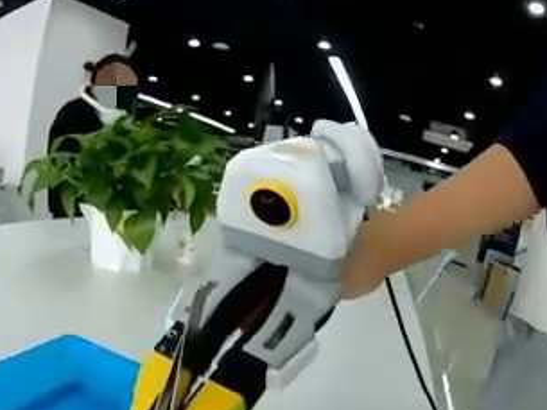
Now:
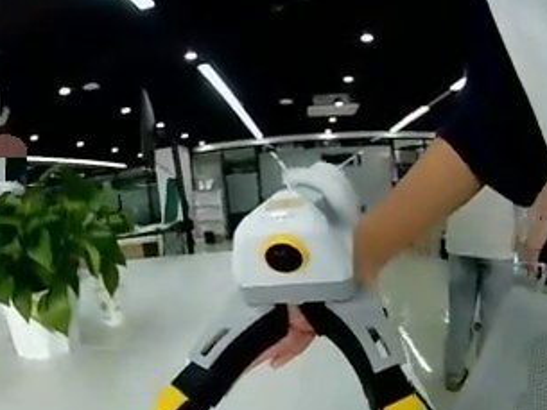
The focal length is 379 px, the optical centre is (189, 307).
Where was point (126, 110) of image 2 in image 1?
[249, 78]
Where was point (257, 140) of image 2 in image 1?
hidden
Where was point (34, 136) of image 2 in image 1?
[153, 78]
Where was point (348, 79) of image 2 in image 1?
[469, 116]
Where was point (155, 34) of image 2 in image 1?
[294, 15]
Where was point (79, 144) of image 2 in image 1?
[195, 97]
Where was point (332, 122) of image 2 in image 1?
[443, 153]
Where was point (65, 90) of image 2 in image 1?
[195, 42]
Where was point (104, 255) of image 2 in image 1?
[199, 196]
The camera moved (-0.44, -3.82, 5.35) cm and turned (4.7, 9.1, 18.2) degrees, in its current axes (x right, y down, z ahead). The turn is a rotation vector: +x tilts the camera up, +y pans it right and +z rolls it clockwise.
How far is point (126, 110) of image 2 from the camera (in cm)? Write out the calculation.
In image 1: (249, 78)
Lens distortion: too large to triangulate
Depth by eye ~ 477.4 cm
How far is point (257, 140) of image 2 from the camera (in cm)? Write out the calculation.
In image 1: hidden, so can't triangulate
Depth by eye ~ 522.5 cm
